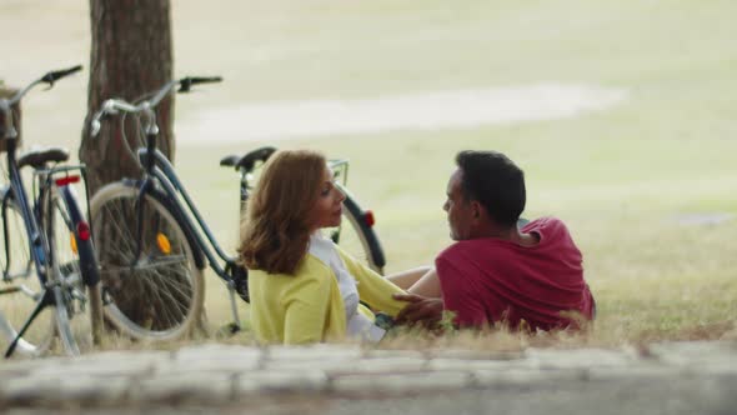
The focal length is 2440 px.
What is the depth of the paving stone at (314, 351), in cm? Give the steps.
Opposite edges: (268, 353), (361, 350)
Actual size ≈ 25.7 cm
Size in pixels = √((361 − 268)² + (353 − 350)²) = 93 px
Depth = focal length × actual size / size in pixels = 2440 × 25.7 / 93 = 674.3 cm
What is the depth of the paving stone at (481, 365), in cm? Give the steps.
Opposite edges: (429, 364), (522, 364)
Actual size ≈ 24.4 cm
Size in pixels = 522 − 429 = 93 px
Depth = focal length × actual size / size in pixels = 2440 × 24.4 / 93 = 640.2 cm
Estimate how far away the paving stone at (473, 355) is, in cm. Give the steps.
Opposite edges: (433, 355), (525, 355)
Actual size ≈ 25.2 cm
Size in pixels = 525 − 433 = 92 px
Depth = focal length × actual size / size in pixels = 2440 × 25.2 / 92 = 668.3 cm
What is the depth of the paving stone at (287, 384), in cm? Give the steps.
Opposite edges: (234, 383), (328, 378)
Actual size ≈ 23.0 cm
Size in pixels = √((328 − 234)² + (383 − 378)²) = 94 px
Depth = focal length × actual size / size in pixels = 2440 × 23.0 / 94 = 597.0 cm
